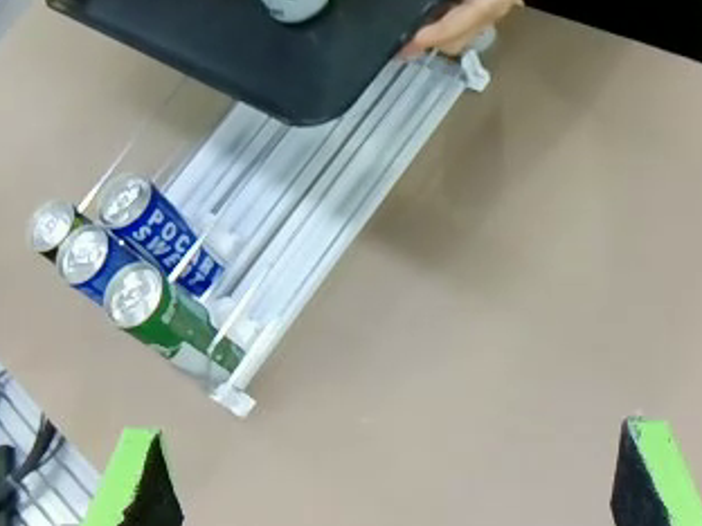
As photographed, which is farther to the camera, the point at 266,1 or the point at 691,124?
the point at 691,124

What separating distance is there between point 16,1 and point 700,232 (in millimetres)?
2873

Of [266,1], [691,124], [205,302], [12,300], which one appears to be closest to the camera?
[266,1]

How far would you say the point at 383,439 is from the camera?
0.622 meters

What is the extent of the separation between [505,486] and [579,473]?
0.054 metres

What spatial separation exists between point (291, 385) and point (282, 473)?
0.074 metres

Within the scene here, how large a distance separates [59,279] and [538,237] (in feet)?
1.625

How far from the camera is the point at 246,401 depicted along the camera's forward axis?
0.673m

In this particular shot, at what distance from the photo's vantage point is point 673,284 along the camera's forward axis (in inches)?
23.15

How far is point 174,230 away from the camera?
66.3cm

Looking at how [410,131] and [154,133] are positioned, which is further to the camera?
[154,133]

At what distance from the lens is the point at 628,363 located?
57.5cm

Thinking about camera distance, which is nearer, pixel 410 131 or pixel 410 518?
pixel 410 518

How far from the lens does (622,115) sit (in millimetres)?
666

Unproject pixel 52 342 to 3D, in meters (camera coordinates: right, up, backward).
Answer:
(-0.302, -0.085, -0.793)

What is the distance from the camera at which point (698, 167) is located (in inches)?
24.37

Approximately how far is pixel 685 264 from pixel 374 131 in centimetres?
30.9

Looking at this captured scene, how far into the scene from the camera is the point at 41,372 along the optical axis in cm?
78.2

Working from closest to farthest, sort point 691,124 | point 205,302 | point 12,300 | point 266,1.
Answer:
point 266,1, point 691,124, point 205,302, point 12,300

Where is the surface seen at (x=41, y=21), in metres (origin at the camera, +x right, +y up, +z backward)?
(-0.448, 0.336, -1.080)

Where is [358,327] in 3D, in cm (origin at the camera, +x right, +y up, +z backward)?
(0.6, -5.3, -67.2)

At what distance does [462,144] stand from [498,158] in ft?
0.125

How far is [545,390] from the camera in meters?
0.592
